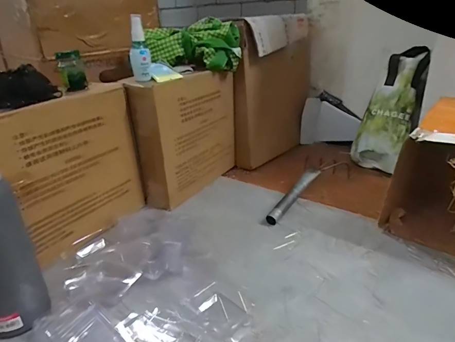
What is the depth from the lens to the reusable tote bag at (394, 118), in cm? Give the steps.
Edge pixels: (422, 45), (369, 168)
Physical span across the view ≈ 34.4 cm
Span in the image = √((422 − 369)² + (168 − 45)²) = 134 px
Focal length ≈ 340 px
Distance = focal length × physical span ÷ span in the image = 340 × 34.4 ÷ 134 = 87.3 cm
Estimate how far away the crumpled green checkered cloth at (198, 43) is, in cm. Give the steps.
Edge pixels: (145, 40), (240, 43)
Physical span across the view ≈ 22.0 cm
Span in the image = √((240 − 145)² + (43 − 40)²) = 95 px
Distance = focal length × physical span ÷ span in the image = 340 × 22.0 ÷ 95 = 78.7 cm
